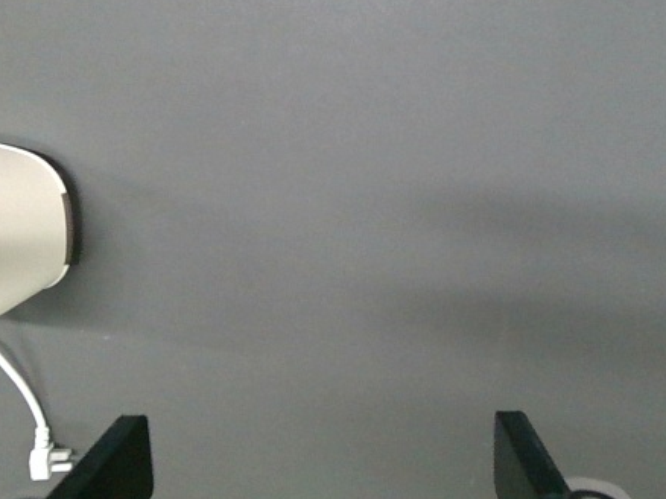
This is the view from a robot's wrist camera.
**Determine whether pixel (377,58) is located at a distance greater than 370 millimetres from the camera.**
Yes.

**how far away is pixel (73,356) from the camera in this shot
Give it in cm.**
61.5 centimetres.

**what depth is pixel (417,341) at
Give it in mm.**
545 millimetres.

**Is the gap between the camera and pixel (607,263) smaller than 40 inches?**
Yes.

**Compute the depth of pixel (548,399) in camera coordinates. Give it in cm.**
54.2 centimetres.

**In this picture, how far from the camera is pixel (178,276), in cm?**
56.3 centimetres.

